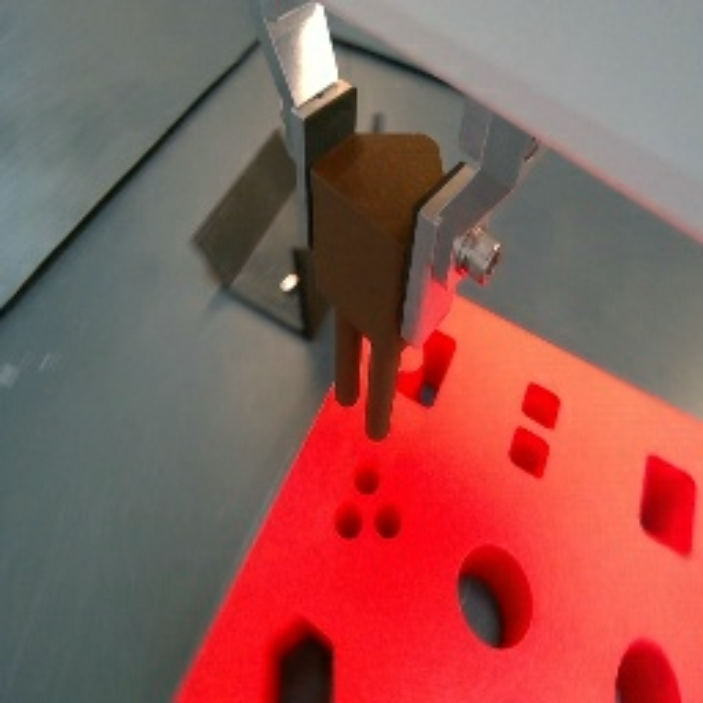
(1) Estimate depth: the surface at x=31, y=490. Give it in cm. Number only.
Solution: 28.6
(2) Estimate depth: the red slab at pixel x=523, y=550. Give it in cm. Number only.
Solution: 21.3
(3) Estimate depth: the surface at x=199, y=416. Give it in cm. Number only.
Solution: 30.6
(4) Estimate depth: the surface at x=264, y=547. Give it in cm. Number only.
Solution: 21.7
(5) Estimate depth: the surface at x=352, y=138. Give it in cm. Number only.
Solution: 14.0
(6) Estimate depth: the surface at x=20, y=377. Give it in cm. Number only.
Solution: 32.4
(7) Report the point-to-point distance between the surface at x=402, y=234 and the surface at x=352, y=138. Give it in cm. Number only.
Solution: 3.6
(8) Work out how far the surface at x=402, y=234 is from the camera's viewpoint. Give it in cm. Number only.
Solution: 12.1
